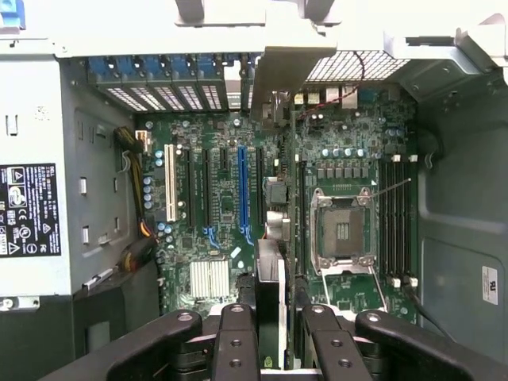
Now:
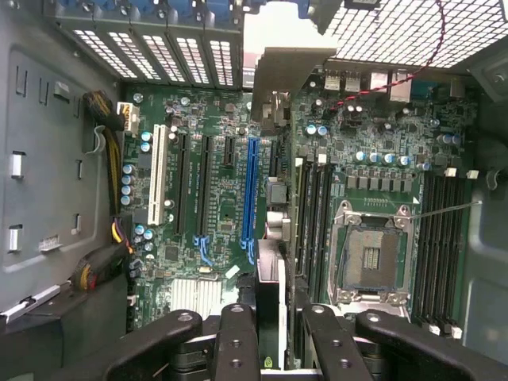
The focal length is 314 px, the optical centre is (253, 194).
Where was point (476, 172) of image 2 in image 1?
[416, 156]
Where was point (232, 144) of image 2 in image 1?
[225, 153]
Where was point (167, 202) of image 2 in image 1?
[180, 203]
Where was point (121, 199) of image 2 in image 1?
[144, 204]
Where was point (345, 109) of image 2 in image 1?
[310, 118]
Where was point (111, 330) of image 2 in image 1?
[149, 302]
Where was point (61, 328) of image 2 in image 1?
[122, 292]
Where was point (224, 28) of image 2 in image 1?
[210, 78]
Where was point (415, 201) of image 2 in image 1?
[373, 183]
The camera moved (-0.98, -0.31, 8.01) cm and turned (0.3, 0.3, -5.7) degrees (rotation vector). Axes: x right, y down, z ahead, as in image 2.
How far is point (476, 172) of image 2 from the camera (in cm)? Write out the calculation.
Match in image 1: (416, 156)
Lens distortion: small
Without the rotation = (416, 156) rotated by (-0.3, -0.3, 5.7) degrees = (417, 174)
Shift in x = 417 − 476 = -59 px
Pixels from centre = 417 − 253 = 164 px
Depth = (focal length × move right − pixels from centre × move ahead) / shift = (314 × (-0.98) − 164 × 8.01) / (-59) = (-307.72 − 1313.64) / (-59) = -1621.36 / (-59) = 27.5 cm
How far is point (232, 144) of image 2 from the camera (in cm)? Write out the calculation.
Match in image 1: (225, 153)
Lens distortion: small
Without the rotation = (225, 153) rotated by (-0.3, -0.3, 5.7) degrees = (227, 152)
Shift in y = 152 − 144 = 8 px, too small to triangulate
Depth ≈ 27.2 cm
